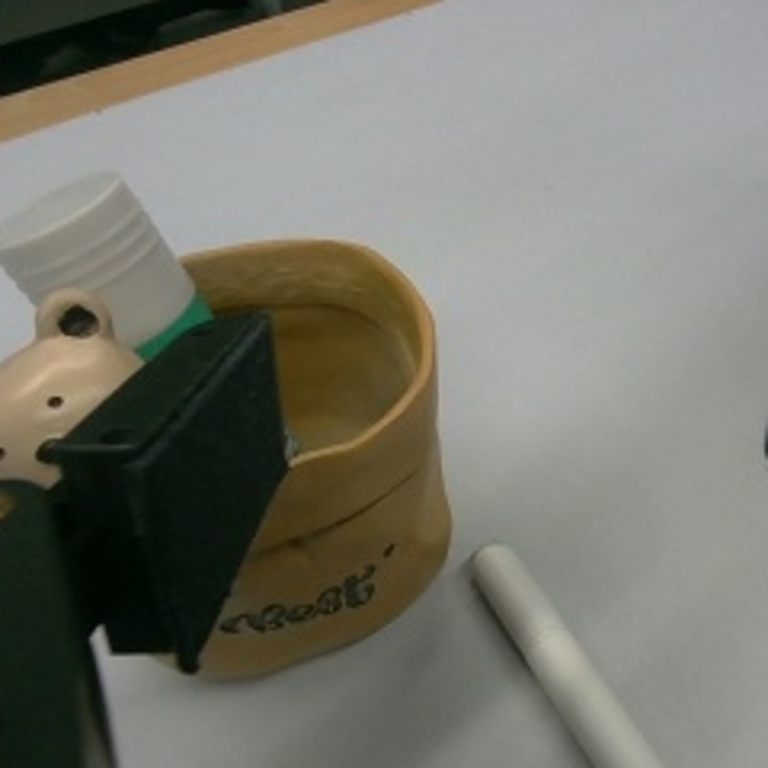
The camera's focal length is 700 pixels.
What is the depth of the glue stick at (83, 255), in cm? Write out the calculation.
Actual size: about 3.2 cm
Endpoints: (43, 195), (143, 344)
Size in pixels = sqrt((143 - 43)^2 + (344 - 195)^2) = 179 px
Depth = focal length * actual size / size in pixels = 700 * 3.2 / 179 = 12.5 cm
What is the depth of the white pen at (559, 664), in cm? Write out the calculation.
Actual size: about 1.3 cm
Endpoints: (536, 681), (581, 650)
Size in pixels = sqrt((581 - 536)^2 + (681 - 650)^2) = 55 px
Depth = focal length * actual size / size in pixels = 700 * 1.3 / 55 = 16.5 cm
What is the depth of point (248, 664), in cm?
15.8
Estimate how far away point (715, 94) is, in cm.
36.8
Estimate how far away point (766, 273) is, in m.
0.27
